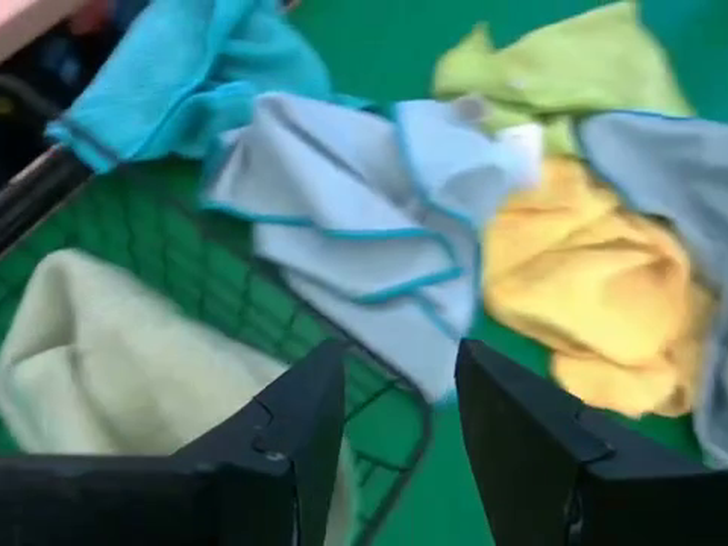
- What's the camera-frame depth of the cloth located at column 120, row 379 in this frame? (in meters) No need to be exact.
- 0.25 meters.
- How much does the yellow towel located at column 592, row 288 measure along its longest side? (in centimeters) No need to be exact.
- 19 centimeters.
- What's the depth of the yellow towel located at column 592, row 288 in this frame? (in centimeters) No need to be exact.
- 36 centimeters.
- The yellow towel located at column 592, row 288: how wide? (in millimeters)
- 128 millimeters.
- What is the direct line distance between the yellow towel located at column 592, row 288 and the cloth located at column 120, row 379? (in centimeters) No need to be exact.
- 32 centimeters.
